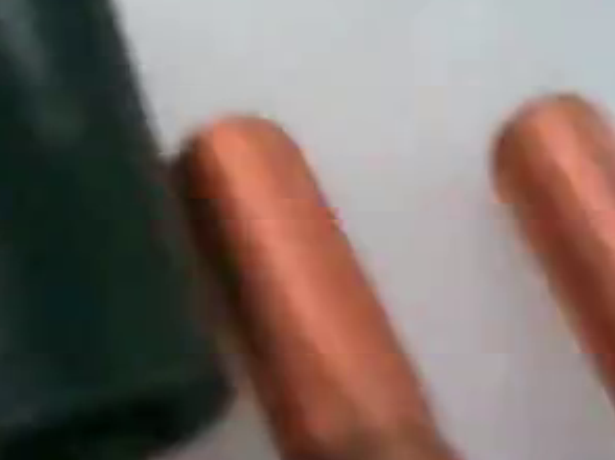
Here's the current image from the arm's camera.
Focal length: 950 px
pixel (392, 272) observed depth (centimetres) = 17.0
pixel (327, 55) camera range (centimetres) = 15.9
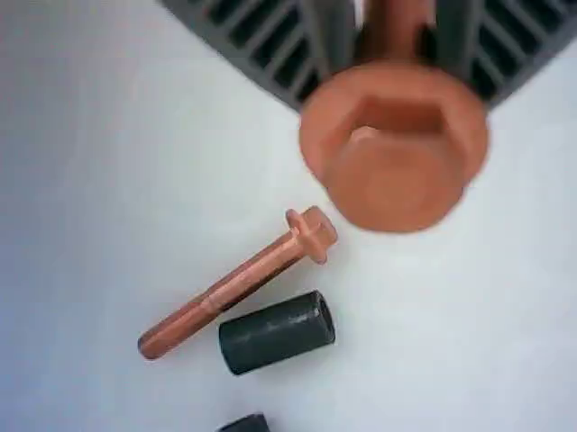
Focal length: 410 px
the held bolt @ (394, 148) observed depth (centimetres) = 6.2
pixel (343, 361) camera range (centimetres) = 29.1
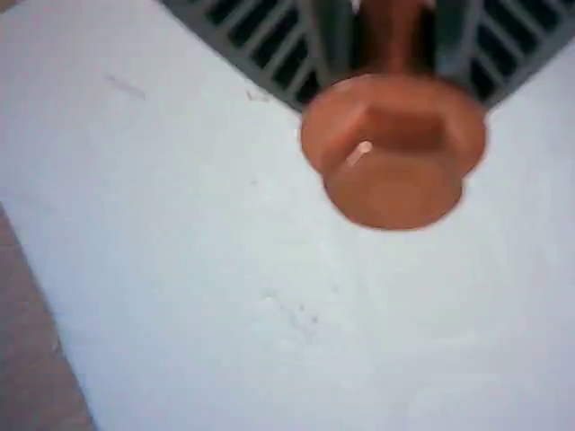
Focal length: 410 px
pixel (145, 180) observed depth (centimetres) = 28.7
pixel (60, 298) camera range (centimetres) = 26.7
